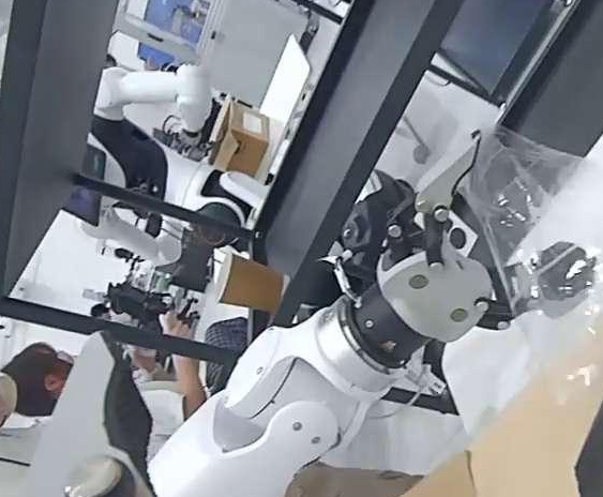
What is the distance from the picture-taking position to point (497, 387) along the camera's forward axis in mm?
453

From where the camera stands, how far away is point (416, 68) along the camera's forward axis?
498 mm

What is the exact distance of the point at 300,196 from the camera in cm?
75.7

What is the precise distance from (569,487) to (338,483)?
74.2cm

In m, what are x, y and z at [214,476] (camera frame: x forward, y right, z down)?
(0.388, -0.065, 0.170)

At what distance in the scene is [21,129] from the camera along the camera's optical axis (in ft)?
1.764

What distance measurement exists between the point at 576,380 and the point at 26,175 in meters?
0.577

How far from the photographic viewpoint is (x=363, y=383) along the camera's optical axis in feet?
1.167

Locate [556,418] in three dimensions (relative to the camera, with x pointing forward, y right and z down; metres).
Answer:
(0.190, 0.101, 0.070)

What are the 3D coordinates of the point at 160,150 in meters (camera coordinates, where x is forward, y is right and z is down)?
(1.455, -0.372, -0.246)

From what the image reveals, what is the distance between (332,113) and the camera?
2.417ft

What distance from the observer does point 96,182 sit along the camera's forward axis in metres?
0.908

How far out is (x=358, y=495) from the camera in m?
0.834

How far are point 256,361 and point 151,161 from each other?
3.787ft

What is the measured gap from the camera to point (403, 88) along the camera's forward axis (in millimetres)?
508
